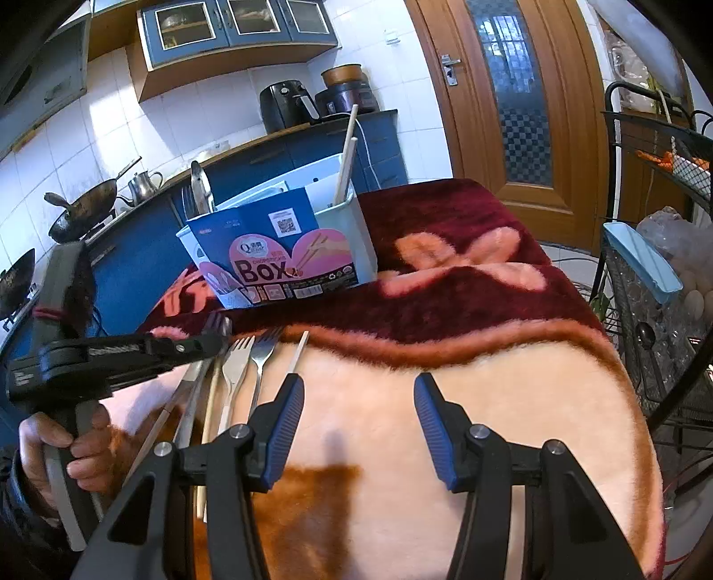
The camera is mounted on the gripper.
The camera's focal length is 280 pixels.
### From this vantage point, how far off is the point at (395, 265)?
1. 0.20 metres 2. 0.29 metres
2

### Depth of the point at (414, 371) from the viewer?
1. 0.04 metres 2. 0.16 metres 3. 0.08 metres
2

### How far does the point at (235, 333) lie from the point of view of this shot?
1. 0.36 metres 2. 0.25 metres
2

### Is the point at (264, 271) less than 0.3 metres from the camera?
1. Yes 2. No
1

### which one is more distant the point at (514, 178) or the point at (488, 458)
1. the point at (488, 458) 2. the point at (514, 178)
2

